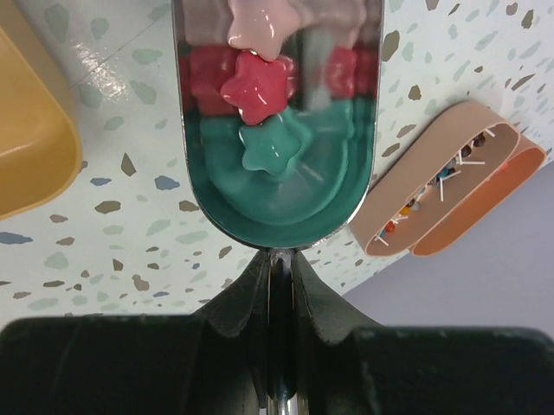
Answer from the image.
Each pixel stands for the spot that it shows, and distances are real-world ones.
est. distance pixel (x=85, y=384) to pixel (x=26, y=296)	11.8 in
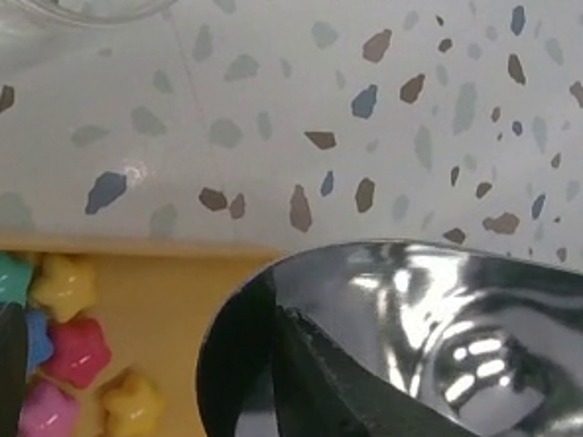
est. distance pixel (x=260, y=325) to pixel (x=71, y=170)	5.6 in
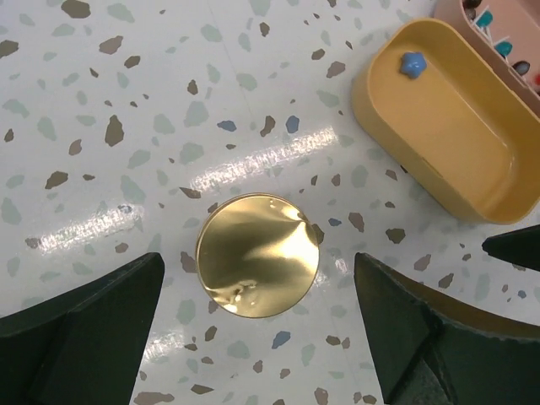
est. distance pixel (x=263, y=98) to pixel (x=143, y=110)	4.0 in
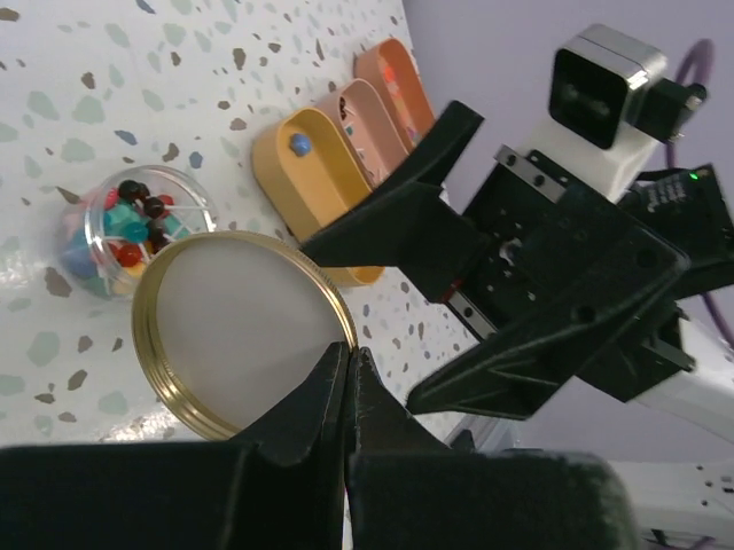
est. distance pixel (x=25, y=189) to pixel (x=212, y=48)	8.5 in
